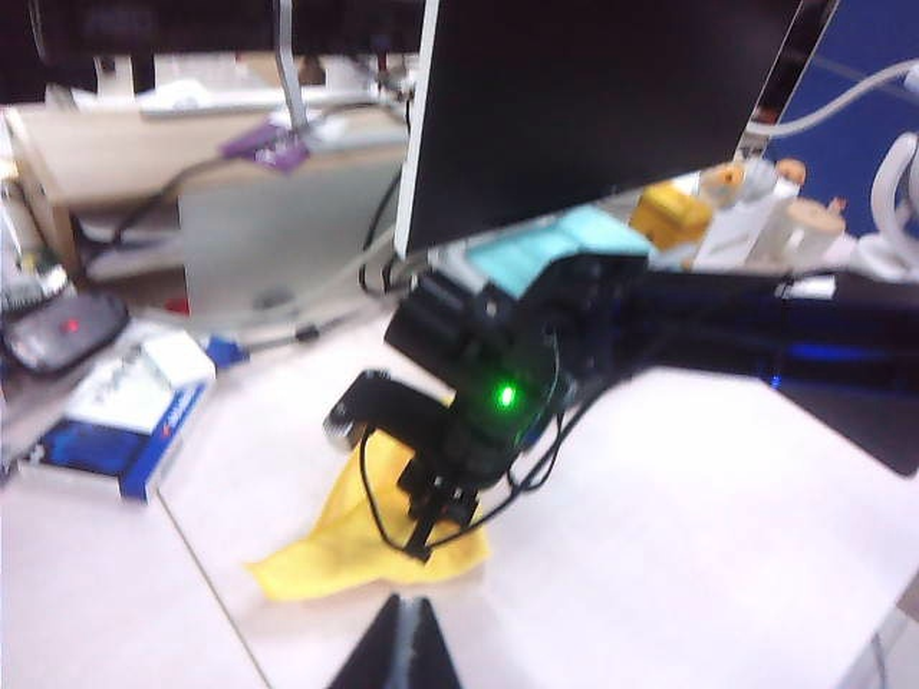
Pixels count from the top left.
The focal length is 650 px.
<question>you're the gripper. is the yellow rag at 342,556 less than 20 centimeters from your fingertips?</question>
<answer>Nope.</answer>
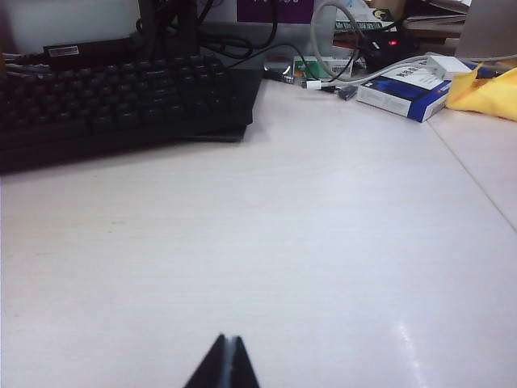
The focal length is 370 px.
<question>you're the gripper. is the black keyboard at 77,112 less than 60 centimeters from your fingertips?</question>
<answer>Yep.</answer>
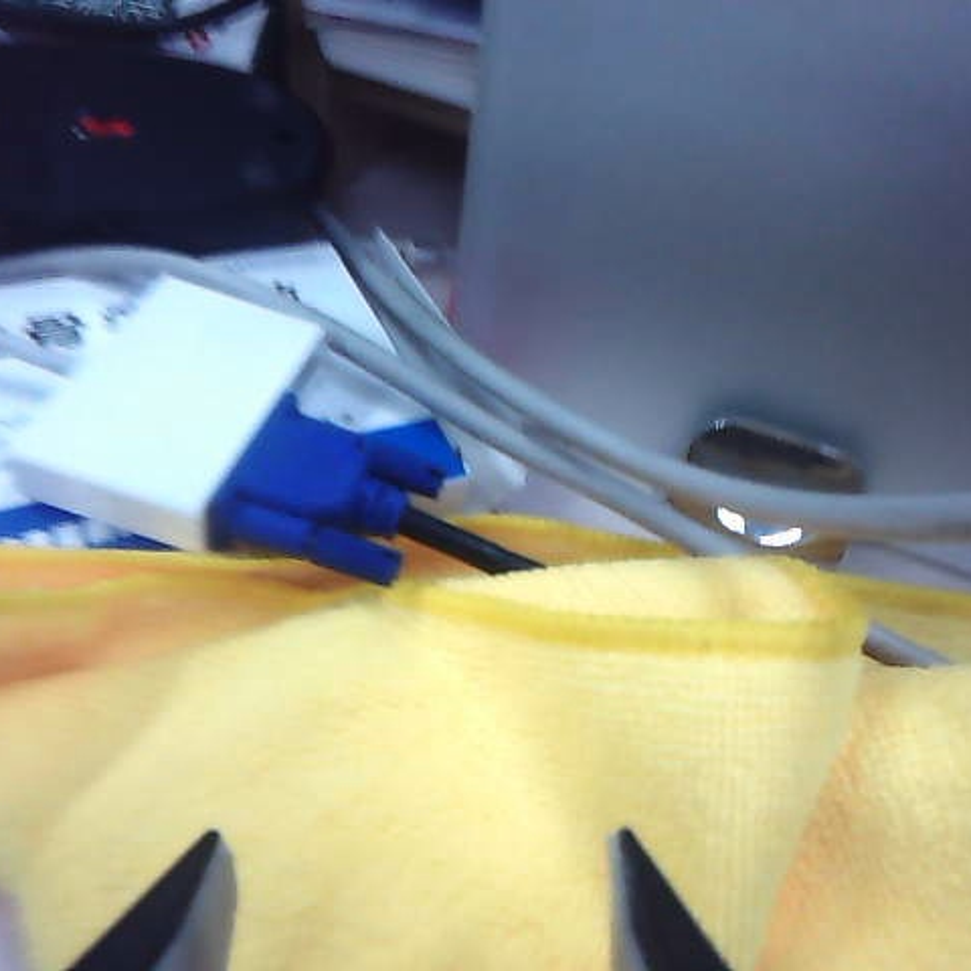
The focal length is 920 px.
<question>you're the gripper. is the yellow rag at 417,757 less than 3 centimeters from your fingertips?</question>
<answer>Nope.</answer>
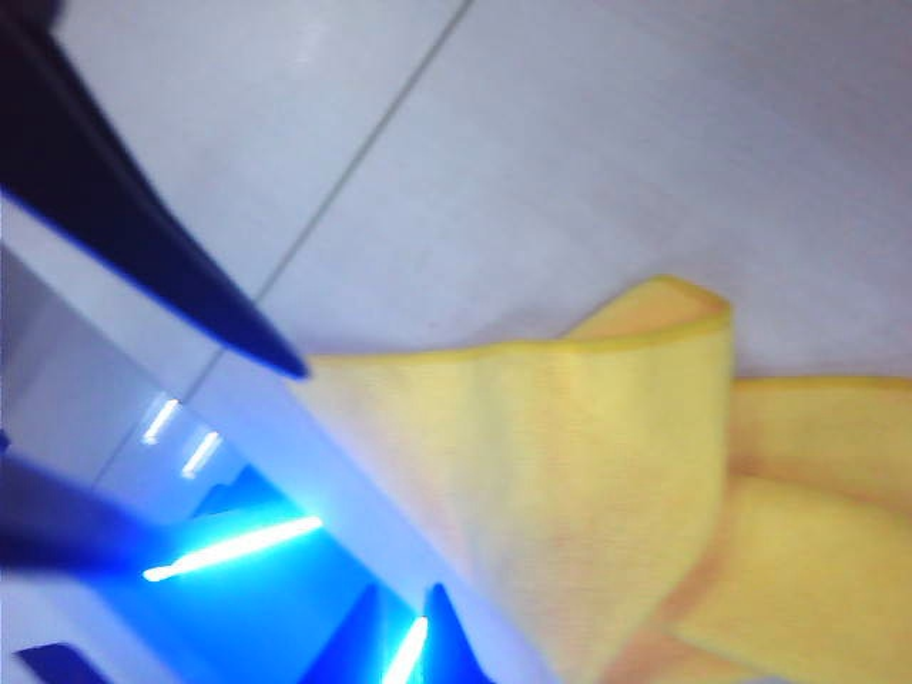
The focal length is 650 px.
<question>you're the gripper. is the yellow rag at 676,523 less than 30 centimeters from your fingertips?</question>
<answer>Yep.</answer>
